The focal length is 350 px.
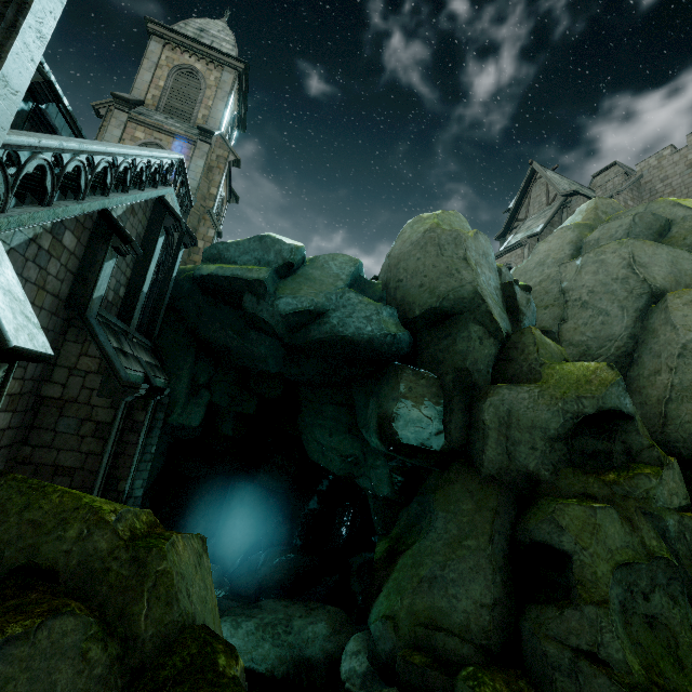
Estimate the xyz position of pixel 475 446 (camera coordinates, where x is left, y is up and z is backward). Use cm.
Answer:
(-416, -322, -1113)

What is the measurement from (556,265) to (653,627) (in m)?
13.8

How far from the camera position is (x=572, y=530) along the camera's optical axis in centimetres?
827

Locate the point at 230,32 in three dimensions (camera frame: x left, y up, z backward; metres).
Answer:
(7.71, 20.95, -23.16)

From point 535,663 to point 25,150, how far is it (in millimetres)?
13567

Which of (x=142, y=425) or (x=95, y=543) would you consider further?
(x=142, y=425)

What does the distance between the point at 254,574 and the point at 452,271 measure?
21.9 m

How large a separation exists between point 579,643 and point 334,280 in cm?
1190

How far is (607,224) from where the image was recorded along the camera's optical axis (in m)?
15.1

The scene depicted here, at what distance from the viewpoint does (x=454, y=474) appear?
11.2m

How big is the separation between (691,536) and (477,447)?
17.9 feet

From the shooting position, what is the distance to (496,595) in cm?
877

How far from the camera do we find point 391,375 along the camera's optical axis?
12.9m

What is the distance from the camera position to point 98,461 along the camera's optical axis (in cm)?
730

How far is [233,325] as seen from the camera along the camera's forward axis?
13906 mm

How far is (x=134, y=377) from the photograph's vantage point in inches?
374

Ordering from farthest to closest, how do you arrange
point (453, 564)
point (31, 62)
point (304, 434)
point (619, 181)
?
1. point (619, 181)
2. point (304, 434)
3. point (453, 564)
4. point (31, 62)

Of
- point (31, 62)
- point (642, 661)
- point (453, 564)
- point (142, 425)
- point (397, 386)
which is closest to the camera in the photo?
point (31, 62)

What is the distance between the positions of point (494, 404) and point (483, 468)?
1.98 meters

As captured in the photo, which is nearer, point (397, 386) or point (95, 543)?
point (95, 543)

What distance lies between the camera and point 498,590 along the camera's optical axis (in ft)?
29.0

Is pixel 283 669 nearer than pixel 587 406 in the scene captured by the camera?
No

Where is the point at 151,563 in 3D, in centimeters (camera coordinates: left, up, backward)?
(228, -256, -407)
